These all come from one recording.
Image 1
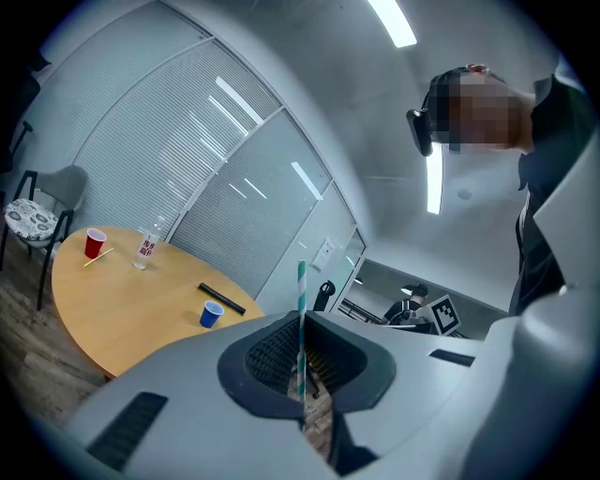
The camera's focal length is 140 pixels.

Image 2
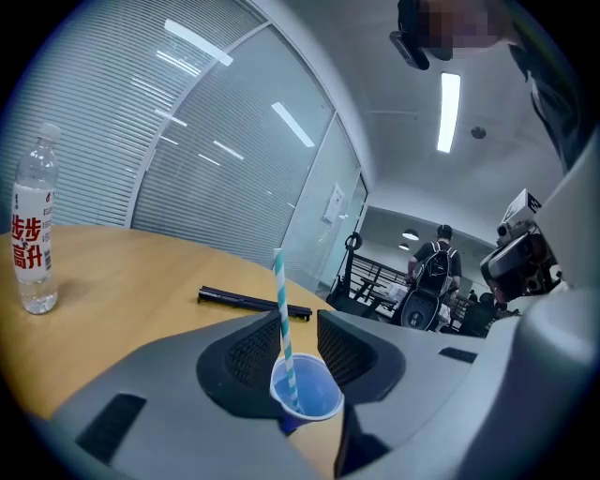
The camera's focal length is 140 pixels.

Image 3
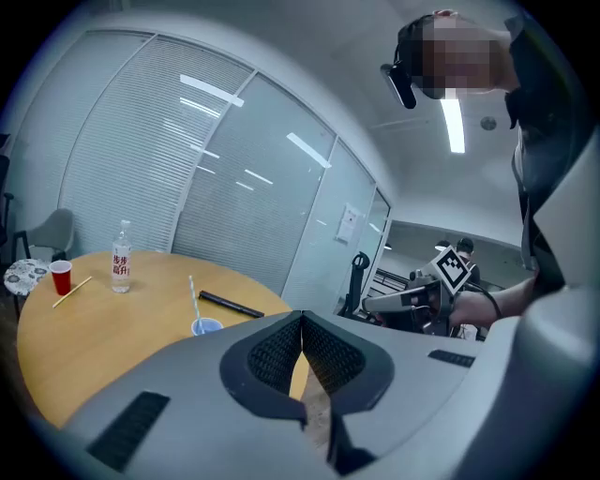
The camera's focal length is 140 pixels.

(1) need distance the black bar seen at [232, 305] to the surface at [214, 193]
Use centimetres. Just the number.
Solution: 82.6
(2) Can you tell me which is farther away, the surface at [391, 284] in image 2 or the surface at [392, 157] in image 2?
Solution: surface at [392, 157] in image 2
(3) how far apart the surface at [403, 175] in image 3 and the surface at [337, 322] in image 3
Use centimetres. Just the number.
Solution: 362.3
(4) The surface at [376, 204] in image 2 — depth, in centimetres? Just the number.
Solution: 271.1
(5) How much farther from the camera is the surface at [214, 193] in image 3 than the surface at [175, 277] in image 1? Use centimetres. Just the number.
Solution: 38.2
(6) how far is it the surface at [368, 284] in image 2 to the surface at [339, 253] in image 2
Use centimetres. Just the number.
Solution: 105.7
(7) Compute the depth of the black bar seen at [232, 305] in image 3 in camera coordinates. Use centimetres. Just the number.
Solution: 46.7
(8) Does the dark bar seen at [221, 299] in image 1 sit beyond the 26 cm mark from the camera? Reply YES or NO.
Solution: YES
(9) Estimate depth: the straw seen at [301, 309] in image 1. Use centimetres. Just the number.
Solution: 10.3
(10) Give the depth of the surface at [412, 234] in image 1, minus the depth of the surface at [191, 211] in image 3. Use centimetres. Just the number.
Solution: 181.7
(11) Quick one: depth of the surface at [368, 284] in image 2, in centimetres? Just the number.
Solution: 148.1
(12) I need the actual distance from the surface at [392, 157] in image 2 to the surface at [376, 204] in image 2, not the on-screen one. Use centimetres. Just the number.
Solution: 113.6
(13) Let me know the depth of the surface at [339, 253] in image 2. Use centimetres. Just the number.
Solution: 250.3
